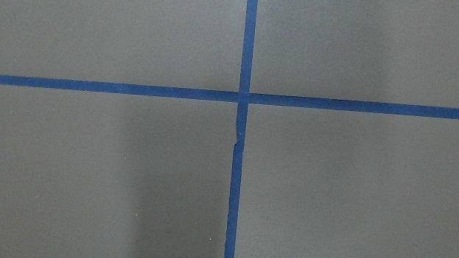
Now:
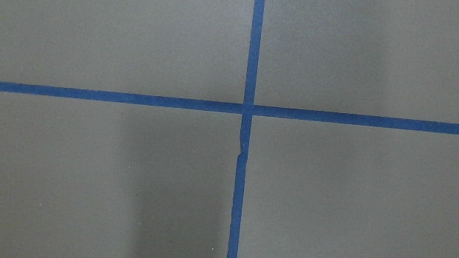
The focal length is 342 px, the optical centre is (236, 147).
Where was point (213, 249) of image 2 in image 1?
[210, 240]
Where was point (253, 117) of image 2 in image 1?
[249, 105]
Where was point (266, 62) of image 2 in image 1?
[261, 49]
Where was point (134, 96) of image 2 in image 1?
[128, 86]
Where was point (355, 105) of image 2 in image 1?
[353, 91]
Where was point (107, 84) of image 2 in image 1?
[101, 75]
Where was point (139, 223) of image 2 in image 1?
[135, 215]
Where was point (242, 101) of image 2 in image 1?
[237, 89]
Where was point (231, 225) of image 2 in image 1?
[229, 215]
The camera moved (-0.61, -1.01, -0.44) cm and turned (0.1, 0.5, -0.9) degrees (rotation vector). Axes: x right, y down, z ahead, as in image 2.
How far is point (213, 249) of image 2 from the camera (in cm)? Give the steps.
Same point in image 1: (210, 240)
Lens distortion: small
With the camera's turn undone = (210, 240) rotated by (-0.1, -0.5, 0.9) degrees = (206, 240)
Parallax in y = 240 - 249 = -9 px, too small to triangulate
Estimated depth: about 34.0 cm
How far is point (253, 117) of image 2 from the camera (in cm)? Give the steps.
Same point in image 1: (249, 105)
Lens distortion: small
With the camera's turn undone = (249, 105) rotated by (-0.1, -0.5, 0.9) degrees = (247, 106)
Parallax in y = 106 - 117 = -11 px
Pixels from centre = 106 - 147 = -41 px
Depth = (focal length * move down - pixels from centre * move ahead) / parallax = (342 * (-1.01) - (-41) * (-0.44)) / (-11) = (-345.42 - 18.04) / (-11) = -363.46 / (-11) = 33.0 cm
